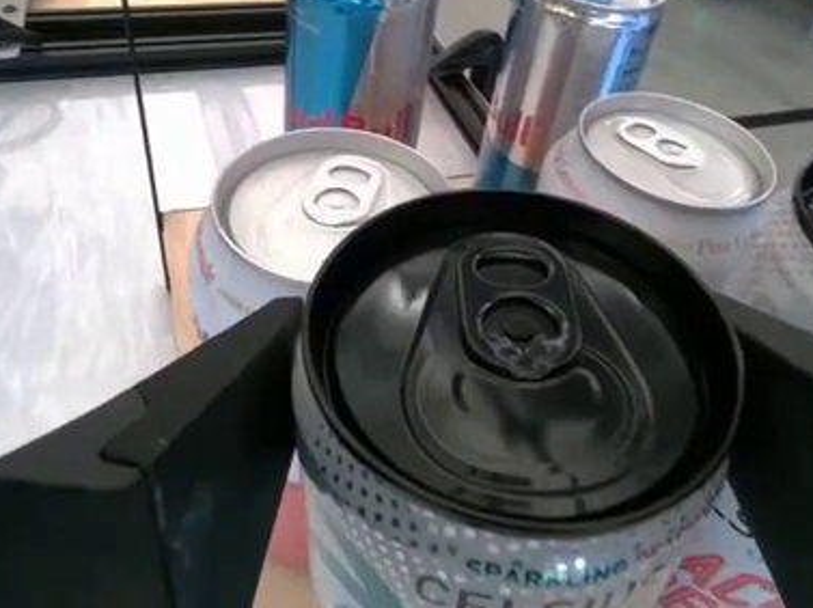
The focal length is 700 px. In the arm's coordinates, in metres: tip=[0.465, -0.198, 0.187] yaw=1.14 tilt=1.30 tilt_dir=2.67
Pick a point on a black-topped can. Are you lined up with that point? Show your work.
Black-topped can: pixel (518, 346)
Where the gripper would land, going straight down: (492, 337)
Gap right in the picture ≈ -0.001 m
Gap up in the picture ≈ -0.015 m
Picture right, in the arm's axes = (cos(yaw), sin(yaw)) = (cos(1.14), sin(1.14)) = (0.418, 0.909)
Picture up, in the arm's axes = (-sin(yaw), cos(yaw)) = (-0.909, 0.418)
Move = gap right × picture right + gap up × picture up = -0.001 × (0.418, 0.909) + (-0.015) × (-0.909, 0.418) = (0.013, -0.007) m
Target = tip + move = (0.465, -0.198) + (0.013, -0.007) = (0.478, -0.205) m
Distance to move = √(0.013² + (-0.007)²) = 0.015 m
Lined up (within 0.02 m)? 0.015 < 0.02, so yes
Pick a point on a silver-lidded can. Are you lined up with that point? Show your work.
Silver-lidded can: pixel (302, 203)
Where the gripper would land, going straight down: (492, 337)
Gap right in the picture ≈ -0.036 m
Gap up in the picture ≈ 0.050 m
Picture right, in the arm's axes = (cos(yaw), sin(yaw)) = (cos(1.14), sin(1.14)) = (0.418, 0.909)
Picture up, in the arm's axes = (-sin(yaw), cos(yaw)) = (-0.909, 0.418)
Move = gap right × picture right + gap up × picture up = -0.036 × (0.418, 0.909) + 0.050 × (-0.909, 0.418) = (-0.060, -0.012) m
Target = tip + move = (0.465, -0.198) + (-0.060, -0.012) = (0.405, -0.210) m
Distance to move = √((-0.060)² + (-0.012)²) = 0.061 m
Lined up (within 0.02 m)? 0.061 ≥ 0.02, so no
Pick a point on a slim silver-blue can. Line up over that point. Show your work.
Slim silver-blue can: pixel (576, 48)
Where the gripper would land, going straight down: (492, 337)
Gap right in the picture ≈ 0.042 m
Gap up in the picture ≈ 0.148 m
Picture right, in the arm's axes = (cos(yaw), sin(yaw)) = (cos(1.14), sin(1.14)) = (0.418, 0.909)
Picture up, in the arm's axes = (-sin(yaw), cos(yaw)) = (-0.909, 0.418)
Move = gap right × picture right + gap up × picture up = 0.042 × (0.418, 0.909) + 0.148 × (-0.909, 0.418) = (-0.117, 0.100) m
Target = tip + move = (0.465, -0.198) + (-0.117, 0.100) = (0.348, -0.098) m
Distance to move = √((-0.117)² + 0.100²) = 0.154 m
Already lined up (within 0.02 m)? 0.154 ≥ 0.02, so no
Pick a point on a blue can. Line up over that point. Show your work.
Blue can: pixel (363, 31)
Where the gripper would land, going straight down: (492, 337)
Gap right in the picture ≈ -0.030 m
Gap up in the picture ≈ 0.140 m
Picture right, in the arm's axes = (cos(yaw), sin(yaw)) = (cos(1.14), sin(1.14)) = (0.418, 0.909)
Picture up, in the arm's axes = (-sin(yaw), cos(yaw)) = (-0.909, 0.418)
Move = gap right × picture right + gap up × picture up = -0.030 × (0.418, 0.909) + 0.140 × (-0.909, 0.418) = (-0.140, 0.031) m
Target = tip + move = (0.465, -0.198) + (-0.140, 0.031) = (0.325, -0.167) m
Distance to move = √((-0.140)² + 0.031²) = 0.143 m
Already lined up (within 0.02 m)? 0.143 ≥ 0.02, so no
